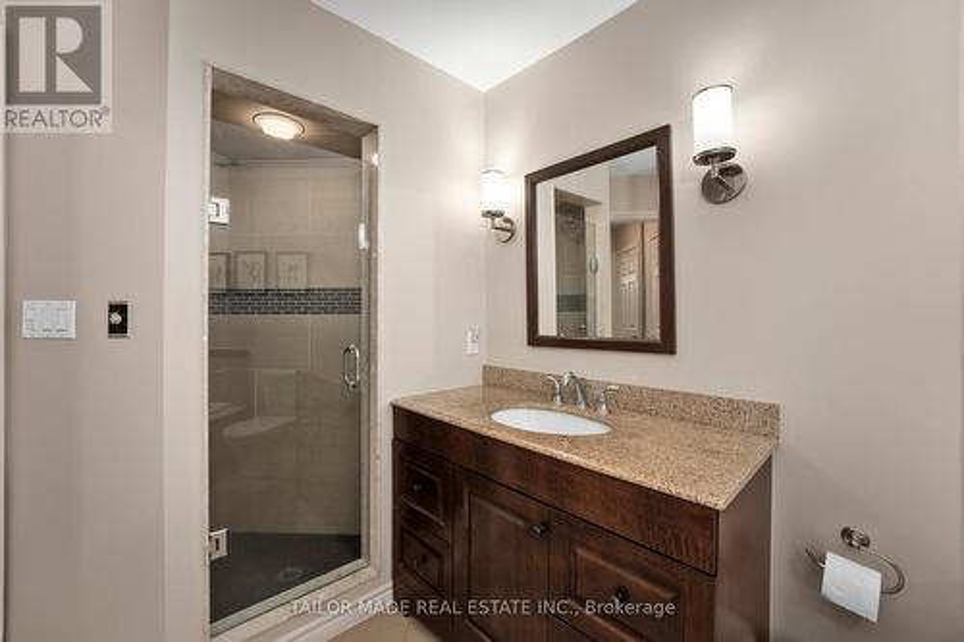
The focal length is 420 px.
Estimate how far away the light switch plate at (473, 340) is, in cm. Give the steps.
Edges: (472, 326), (472, 355)
True span ≈ 15.4 cm
Apparent span = 355 - 326 = 29 px
Distance from the camera = focal length · true span / apparent span = 420 · 15.4 / 29 = 223.0 cm
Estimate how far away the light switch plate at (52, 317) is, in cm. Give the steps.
Edges: (21, 319), (76, 319)
True span ≈ 15.9 cm
Apparent span = 76 - 21 = 55 px
Distance from the camera = focal length · true span / apparent span = 420 · 15.9 / 55 = 121.4 cm
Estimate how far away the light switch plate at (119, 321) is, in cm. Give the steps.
Edges: (118, 301), (118, 338)
True span ≈ 11.3 cm
Apparent span = 338 - 301 = 37 px
Distance from the camera = focal length · true span / apparent span = 420 · 11.3 / 37 = 128.3 cm
